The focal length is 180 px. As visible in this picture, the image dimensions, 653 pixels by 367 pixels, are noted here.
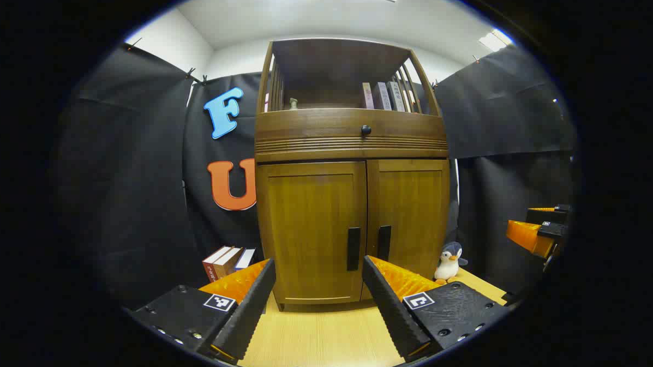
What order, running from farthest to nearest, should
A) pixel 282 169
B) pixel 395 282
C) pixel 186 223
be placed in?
1. pixel 186 223
2. pixel 282 169
3. pixel 395 282

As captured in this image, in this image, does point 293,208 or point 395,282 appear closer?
point 395,282

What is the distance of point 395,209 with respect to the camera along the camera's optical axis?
1.415 feet

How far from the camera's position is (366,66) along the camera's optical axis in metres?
0.616

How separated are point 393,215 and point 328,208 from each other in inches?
6.89

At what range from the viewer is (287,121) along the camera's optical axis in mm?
397

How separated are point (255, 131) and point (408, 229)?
0.505 m

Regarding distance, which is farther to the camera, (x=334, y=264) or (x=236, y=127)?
(x=236, y=127)

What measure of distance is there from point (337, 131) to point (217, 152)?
72.2 cm

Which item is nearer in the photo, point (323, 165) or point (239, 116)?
point (323, 165)

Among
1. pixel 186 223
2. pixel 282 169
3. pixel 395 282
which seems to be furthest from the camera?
pixel 186 223

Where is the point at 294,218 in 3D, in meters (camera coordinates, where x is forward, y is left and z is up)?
(0.406, 0.077, -0.097)

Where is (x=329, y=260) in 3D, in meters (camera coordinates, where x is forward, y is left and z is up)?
(0.422, -0.010, -0.233)

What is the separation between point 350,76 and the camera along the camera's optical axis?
2.317ft

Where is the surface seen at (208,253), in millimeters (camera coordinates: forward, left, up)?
(782, 700, -476)

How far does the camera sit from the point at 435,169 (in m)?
0.423

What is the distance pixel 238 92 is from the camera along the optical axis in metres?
0.785

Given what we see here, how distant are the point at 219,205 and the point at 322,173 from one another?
0.700 meters

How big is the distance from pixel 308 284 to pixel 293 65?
3.099ft

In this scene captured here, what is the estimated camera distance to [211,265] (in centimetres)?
36.8

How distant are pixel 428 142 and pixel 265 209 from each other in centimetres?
48.2

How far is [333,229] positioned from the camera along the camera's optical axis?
415 millimetres

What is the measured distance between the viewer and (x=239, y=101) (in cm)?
79.8
